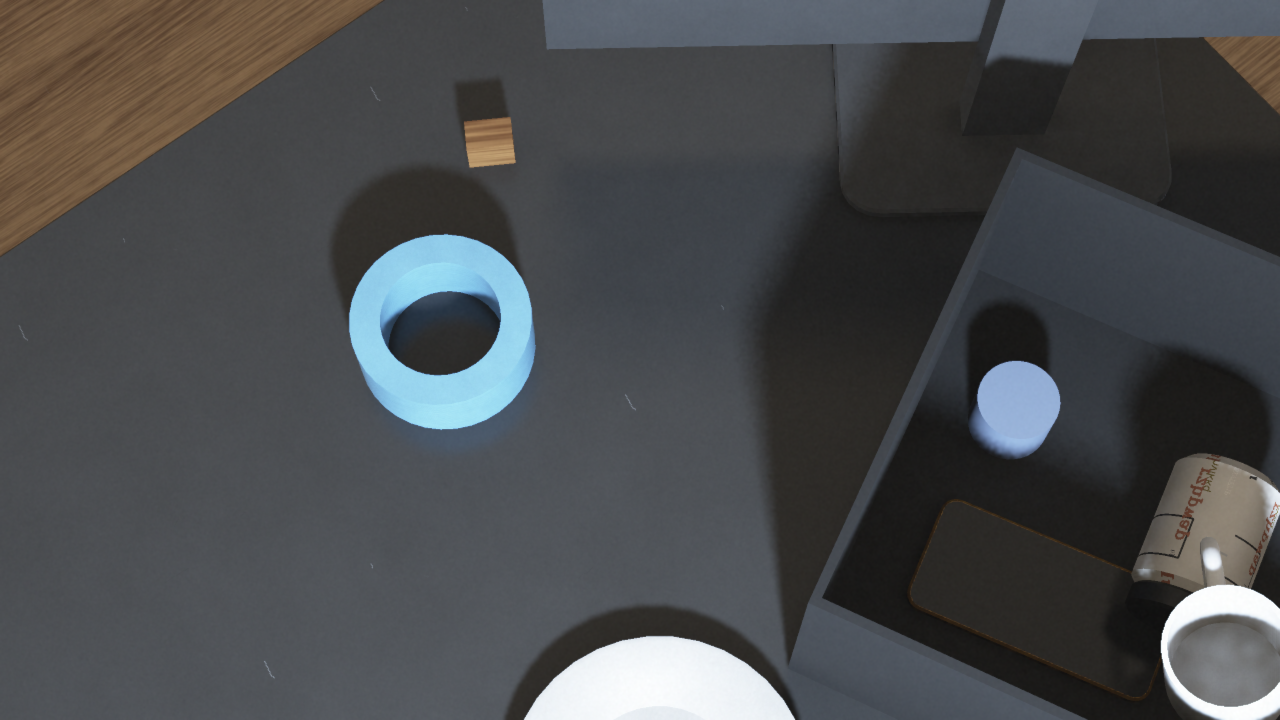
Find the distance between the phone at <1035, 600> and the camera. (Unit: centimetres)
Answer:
130
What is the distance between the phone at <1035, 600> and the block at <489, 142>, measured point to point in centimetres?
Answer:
46
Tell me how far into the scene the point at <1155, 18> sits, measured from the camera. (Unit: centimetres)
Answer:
132
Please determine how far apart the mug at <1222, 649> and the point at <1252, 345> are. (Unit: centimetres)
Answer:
20
